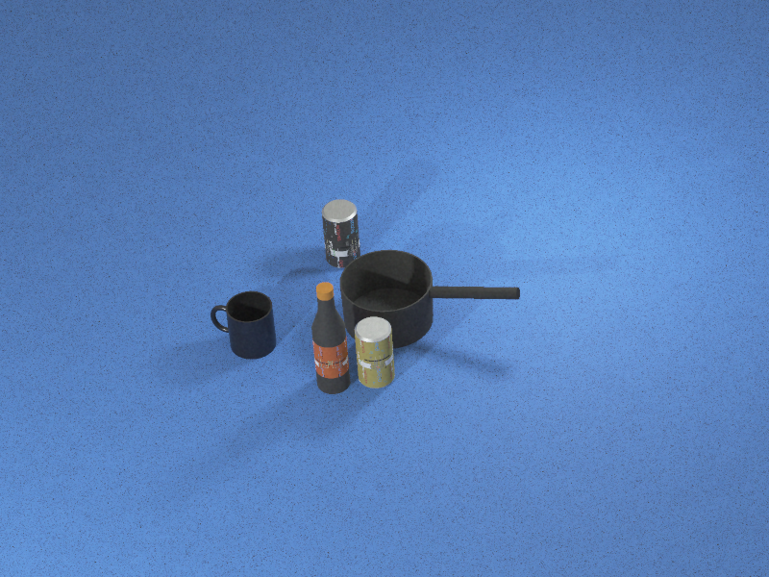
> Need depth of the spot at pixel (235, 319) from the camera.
about 16.1 ft
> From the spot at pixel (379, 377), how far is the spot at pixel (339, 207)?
about 1.3 ft
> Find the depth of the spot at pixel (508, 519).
about 15.2 ft
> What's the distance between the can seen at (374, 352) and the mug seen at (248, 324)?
about 0.8 ft
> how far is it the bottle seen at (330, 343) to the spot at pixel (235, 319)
about 0.7 ft
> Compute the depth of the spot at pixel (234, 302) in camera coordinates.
about 16.3 ft
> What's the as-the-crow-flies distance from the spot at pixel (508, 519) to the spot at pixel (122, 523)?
about 2.2 ft
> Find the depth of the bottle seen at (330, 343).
about 15.7 ft
